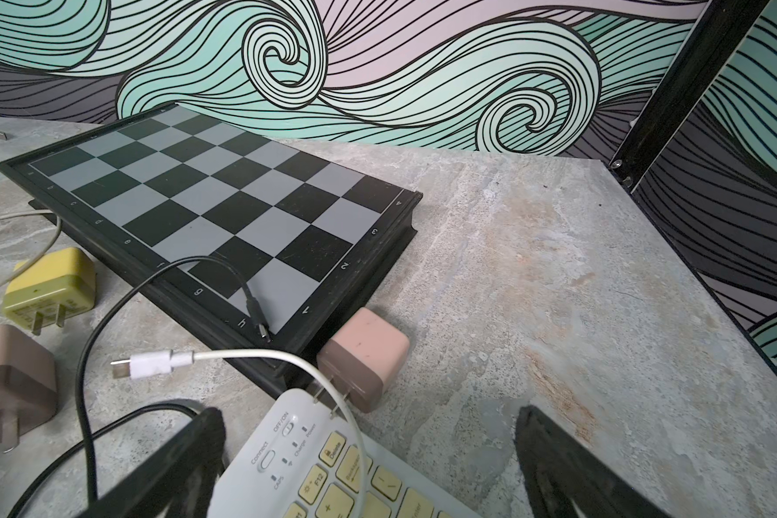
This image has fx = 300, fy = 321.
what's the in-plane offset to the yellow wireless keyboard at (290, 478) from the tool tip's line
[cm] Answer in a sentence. Adjust 3.9 cm to the left and 7.6 cm down.
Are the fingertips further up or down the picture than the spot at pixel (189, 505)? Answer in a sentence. The fingertips are further up in the picture.
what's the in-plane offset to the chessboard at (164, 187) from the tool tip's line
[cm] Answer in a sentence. Adjust 17.5 cm to the left and 2.2 cm up.
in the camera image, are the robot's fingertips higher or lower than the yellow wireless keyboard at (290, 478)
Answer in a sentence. The robot's fingertips are higher in the camera image.
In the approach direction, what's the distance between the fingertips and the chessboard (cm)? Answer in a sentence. The chessboard is 19.0 cm ahead.
